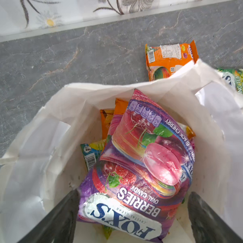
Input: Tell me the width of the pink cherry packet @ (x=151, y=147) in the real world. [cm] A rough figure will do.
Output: 11 centimeters
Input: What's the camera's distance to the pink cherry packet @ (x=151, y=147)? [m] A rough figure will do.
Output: 0.15 meters
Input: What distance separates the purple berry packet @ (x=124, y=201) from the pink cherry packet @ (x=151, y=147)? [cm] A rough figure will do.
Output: 6 centimeters
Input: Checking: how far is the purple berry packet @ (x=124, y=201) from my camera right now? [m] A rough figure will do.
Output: 0.14 meters
